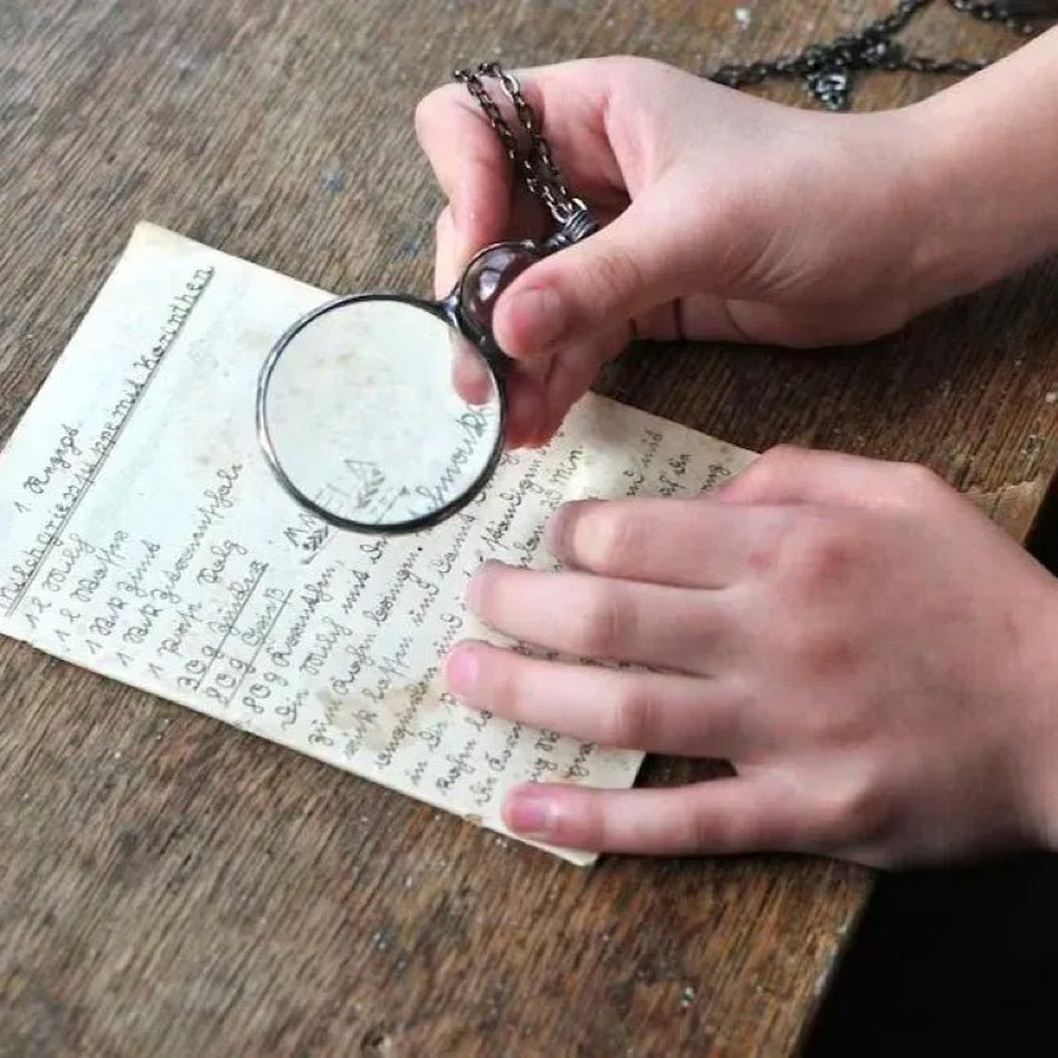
The magnifying glass at (400, 372) — depth? Give it in mm. Roughly is fine.
414 millimetres

the magnifying glass at (400, 372), width
Give it in mm. Roughly is fine.
45 millimetres

Quick question, how long is the magnifying glass metal frame at (463, 324)? Give it in mm. Roughly is fine.
81 millimetres

